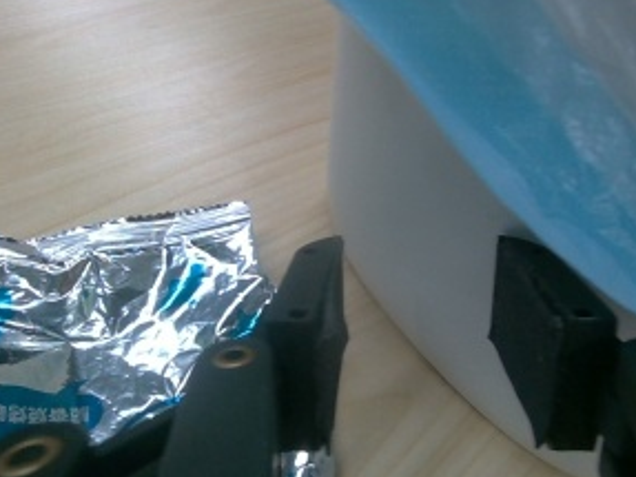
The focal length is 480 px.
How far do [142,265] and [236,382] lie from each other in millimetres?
115

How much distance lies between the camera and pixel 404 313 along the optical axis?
0.548 ft

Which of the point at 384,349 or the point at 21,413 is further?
the point at 384,349

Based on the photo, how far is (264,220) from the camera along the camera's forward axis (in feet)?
0.67

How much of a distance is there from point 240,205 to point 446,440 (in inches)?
4.31

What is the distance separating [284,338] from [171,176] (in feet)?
0.52

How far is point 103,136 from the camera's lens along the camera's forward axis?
229 millimetres

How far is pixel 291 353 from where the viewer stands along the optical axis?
7.6cm

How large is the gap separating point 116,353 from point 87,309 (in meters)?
0.02

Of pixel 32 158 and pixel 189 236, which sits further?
pixel 32 158

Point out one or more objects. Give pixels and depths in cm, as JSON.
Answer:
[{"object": "crumpled foil packet", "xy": [72, 302], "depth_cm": 16.2}]

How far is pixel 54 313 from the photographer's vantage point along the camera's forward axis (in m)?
0.16

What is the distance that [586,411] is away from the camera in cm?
7.2

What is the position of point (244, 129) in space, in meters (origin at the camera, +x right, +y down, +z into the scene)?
(-0.035, -0.053, 0.240)

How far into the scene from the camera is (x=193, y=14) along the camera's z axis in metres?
0.30

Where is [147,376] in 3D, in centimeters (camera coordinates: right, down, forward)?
(-5.3, 4.3, 15.7)

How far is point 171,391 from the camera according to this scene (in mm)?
154
